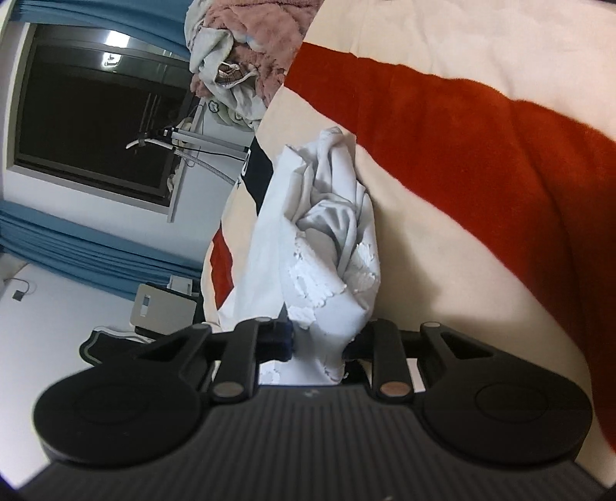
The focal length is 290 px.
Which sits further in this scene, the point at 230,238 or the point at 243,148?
the point at 243,148

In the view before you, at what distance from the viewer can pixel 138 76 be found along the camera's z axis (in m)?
1.280

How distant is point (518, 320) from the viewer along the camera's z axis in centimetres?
10.0

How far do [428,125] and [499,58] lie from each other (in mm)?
74

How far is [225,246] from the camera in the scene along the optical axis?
56.0cm

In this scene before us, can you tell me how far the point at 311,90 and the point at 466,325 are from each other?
0.367 meters

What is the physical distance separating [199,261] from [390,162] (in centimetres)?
196.9

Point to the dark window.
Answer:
(89, 116)

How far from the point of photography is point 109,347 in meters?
1.385

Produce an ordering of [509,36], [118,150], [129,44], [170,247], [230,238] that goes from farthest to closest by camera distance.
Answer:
[170,247] → [118,150] → [129,44] → [230,238] → [509,36]

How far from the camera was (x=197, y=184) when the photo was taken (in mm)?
1655

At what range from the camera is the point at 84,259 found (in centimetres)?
157.6

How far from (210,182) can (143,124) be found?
23.82 inches

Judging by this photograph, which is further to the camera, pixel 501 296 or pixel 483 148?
pixel 483 148

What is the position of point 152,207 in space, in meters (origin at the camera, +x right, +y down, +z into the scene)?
(-1.062, -0.219, 1.670)

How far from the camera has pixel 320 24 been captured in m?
0.393

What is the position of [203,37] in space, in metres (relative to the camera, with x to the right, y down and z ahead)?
(-0.436, -0.807, 0.867)

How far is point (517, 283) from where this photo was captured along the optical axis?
0.105 meters
